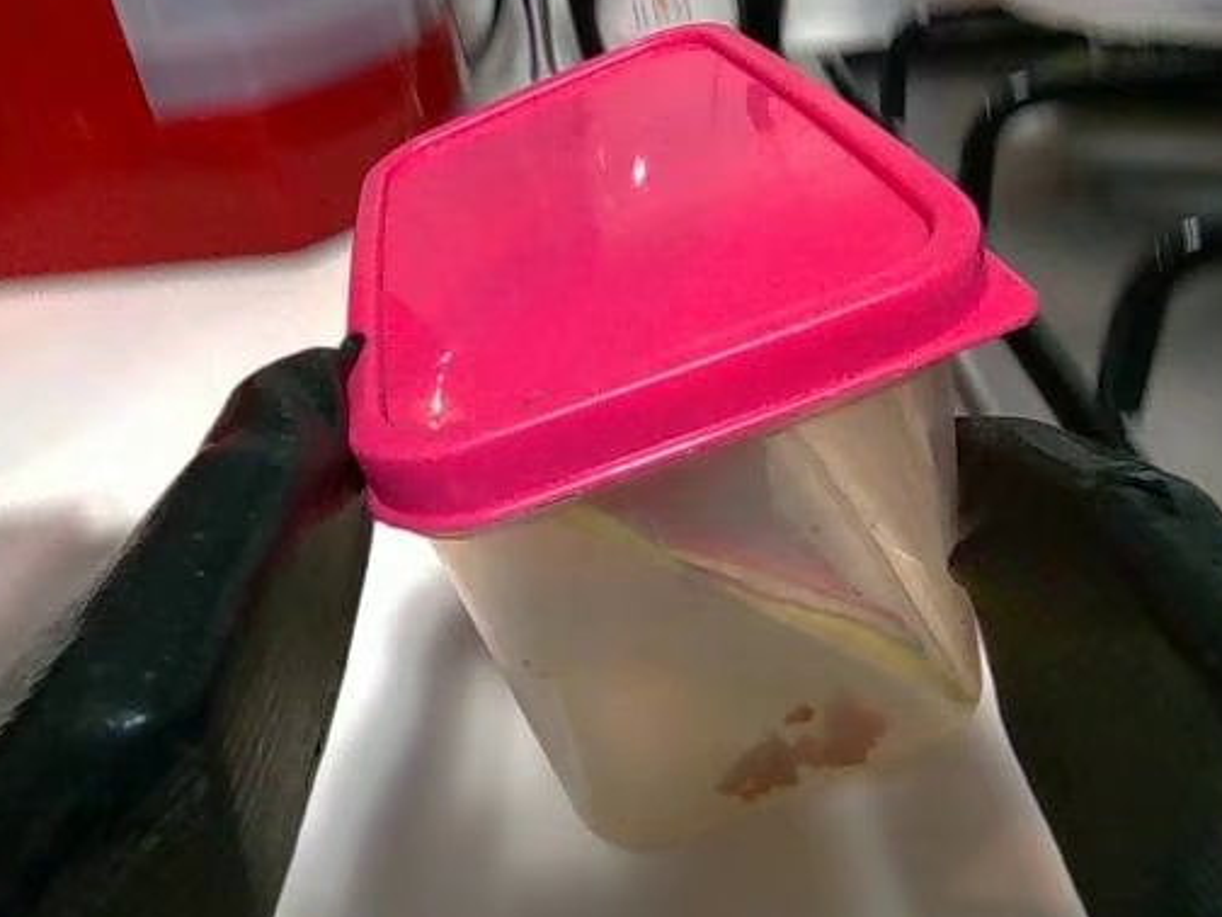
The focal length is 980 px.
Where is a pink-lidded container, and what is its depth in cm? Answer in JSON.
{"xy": [665, 299], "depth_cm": 9.4}
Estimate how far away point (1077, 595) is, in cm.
7.6
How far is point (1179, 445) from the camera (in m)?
0.165
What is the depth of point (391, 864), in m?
0.128
